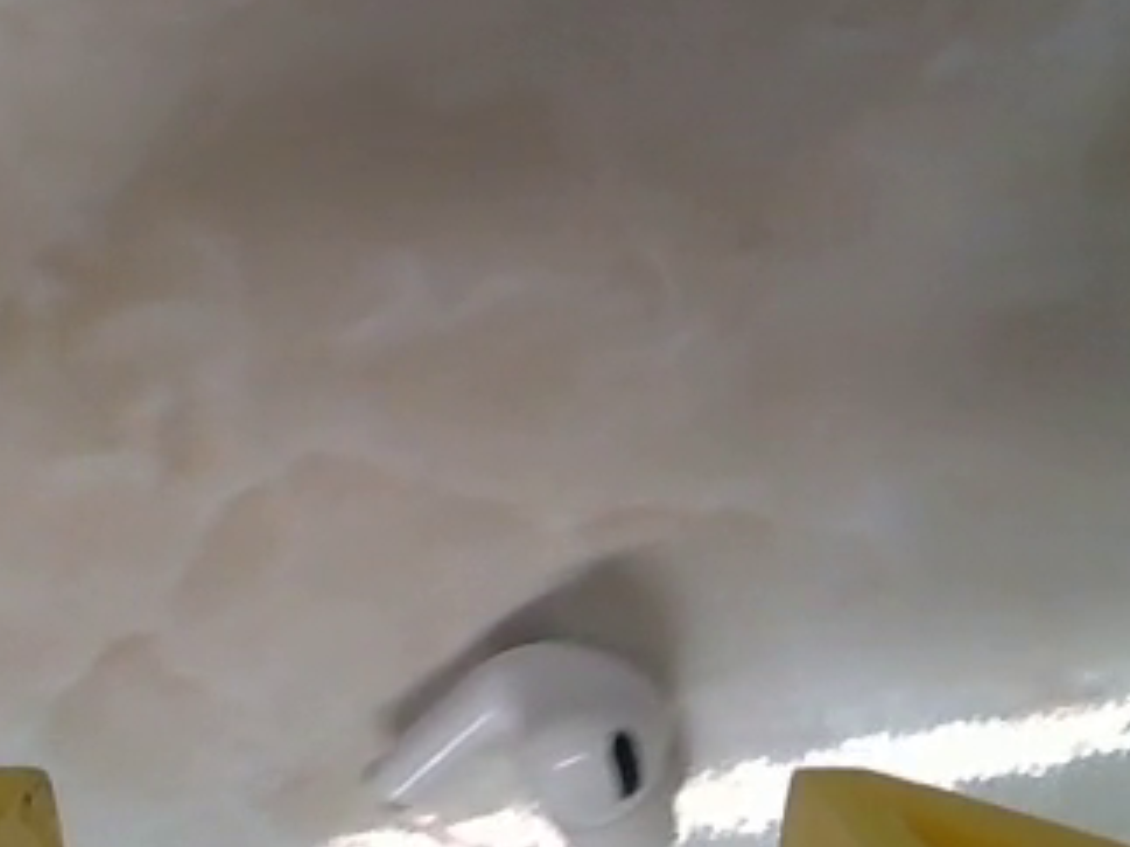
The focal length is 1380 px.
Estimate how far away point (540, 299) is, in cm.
13.1
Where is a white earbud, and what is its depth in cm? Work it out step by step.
Position in the image: (589, 729)
Edge pixels: (430, 709), (676, 779)
Size in the image = sqrt((676 - 430)^2 + (779 - 709)^2) = 256 px
Physical size ≈ 2.6 cm
Distance = focal length * physical size / size in the image = 1380 * 2.6 / 256 = 14.0 cm
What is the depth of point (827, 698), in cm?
13.1
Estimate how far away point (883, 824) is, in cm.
8.0
